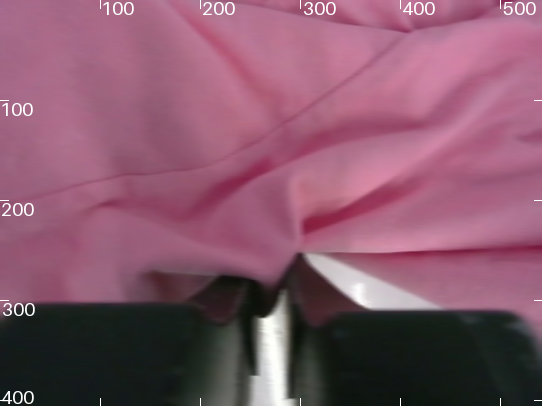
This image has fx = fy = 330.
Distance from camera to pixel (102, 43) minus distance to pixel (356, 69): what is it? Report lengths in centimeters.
roughly -2.2 cm
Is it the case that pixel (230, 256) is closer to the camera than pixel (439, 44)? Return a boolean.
true
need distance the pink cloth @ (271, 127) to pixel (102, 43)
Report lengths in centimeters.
roughly 6.3 cm
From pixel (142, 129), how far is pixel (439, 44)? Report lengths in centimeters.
roughly 11.8 cm
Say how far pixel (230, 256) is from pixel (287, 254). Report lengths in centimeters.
roughly 1.9 cm
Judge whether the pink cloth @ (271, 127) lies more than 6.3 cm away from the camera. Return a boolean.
true
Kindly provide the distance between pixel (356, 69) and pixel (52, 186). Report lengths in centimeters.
roughly 11.7 cm
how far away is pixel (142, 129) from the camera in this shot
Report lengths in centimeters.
roughly 11.6 cm
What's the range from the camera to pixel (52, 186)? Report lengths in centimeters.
roughly 11.0 cm
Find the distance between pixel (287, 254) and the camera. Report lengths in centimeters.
roughly 11.1 cm
